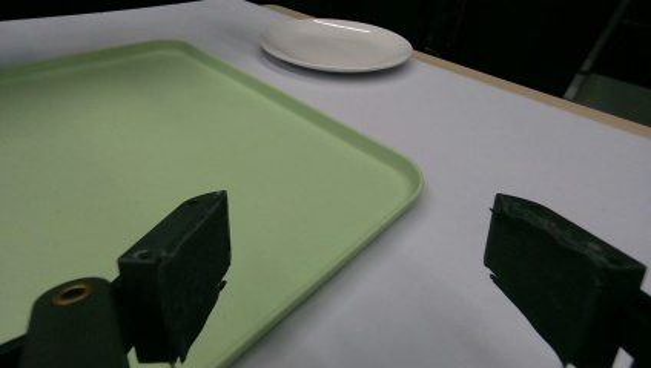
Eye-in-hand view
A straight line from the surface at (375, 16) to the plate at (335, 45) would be 57 inches long.
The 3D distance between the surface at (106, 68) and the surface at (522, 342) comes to 17 inches.
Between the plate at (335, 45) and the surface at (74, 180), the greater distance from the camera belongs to the plate at (335, 45).
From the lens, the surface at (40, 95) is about 12 inches away.
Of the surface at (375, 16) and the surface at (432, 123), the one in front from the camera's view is the surface at (432, 123).
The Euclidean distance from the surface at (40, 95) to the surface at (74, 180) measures 6 inches.
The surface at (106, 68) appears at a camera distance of 14 inches.
